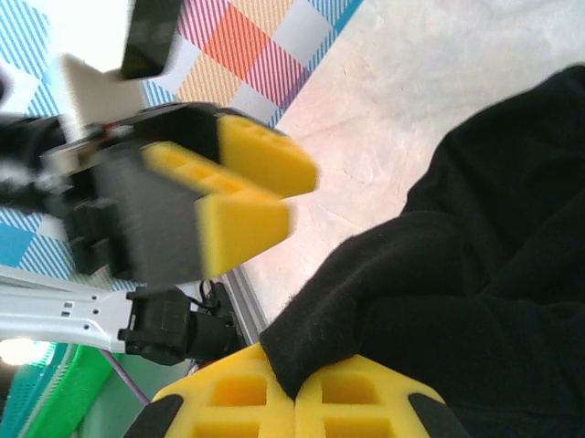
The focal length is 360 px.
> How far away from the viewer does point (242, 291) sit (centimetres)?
About 53.1 cm
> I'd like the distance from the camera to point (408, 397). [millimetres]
About 61 mm
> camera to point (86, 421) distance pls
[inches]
About 30.5 in
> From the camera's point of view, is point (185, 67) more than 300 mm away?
Yes
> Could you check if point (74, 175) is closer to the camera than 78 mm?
No
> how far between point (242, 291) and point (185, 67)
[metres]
About 0.381 m
